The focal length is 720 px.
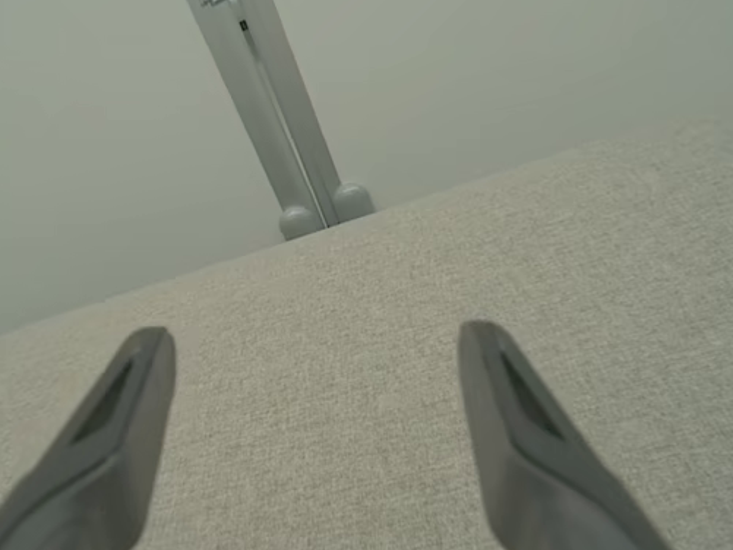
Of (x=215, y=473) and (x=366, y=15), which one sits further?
(x=366, y=15)

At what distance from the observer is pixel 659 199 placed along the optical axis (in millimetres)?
363

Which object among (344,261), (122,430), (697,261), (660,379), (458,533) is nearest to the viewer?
(122,430)

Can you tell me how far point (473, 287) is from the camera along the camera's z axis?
34.6 cm

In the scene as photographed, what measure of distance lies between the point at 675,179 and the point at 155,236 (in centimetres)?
58.1

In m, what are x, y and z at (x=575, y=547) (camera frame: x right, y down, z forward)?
(0.021, 0.027, 0.075)

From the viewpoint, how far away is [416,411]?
285 millimetres

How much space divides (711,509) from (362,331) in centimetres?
16.3

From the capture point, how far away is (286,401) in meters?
0.315

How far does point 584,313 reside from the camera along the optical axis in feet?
1.005

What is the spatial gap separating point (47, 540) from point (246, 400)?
25.7cm

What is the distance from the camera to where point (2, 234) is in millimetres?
786

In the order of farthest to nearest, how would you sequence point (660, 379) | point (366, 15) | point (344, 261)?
1. point (366, 15)
2. point (344, 261)
3. point (660, 379)

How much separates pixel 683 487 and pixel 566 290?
0.111 meters

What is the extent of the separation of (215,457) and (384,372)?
8.0cm

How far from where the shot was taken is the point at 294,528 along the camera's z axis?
256 millimetres

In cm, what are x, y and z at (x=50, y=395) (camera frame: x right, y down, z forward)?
(-17.5, 6.7, 38.5)

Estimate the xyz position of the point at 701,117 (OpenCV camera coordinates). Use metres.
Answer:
(0.189, -0.089, 0.431)

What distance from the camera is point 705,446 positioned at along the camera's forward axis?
0.239 metres

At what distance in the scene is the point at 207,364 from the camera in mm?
359

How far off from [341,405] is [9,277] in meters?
0.658

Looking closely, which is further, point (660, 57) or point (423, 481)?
point (660, 57)

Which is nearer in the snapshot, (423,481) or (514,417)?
(514,417)
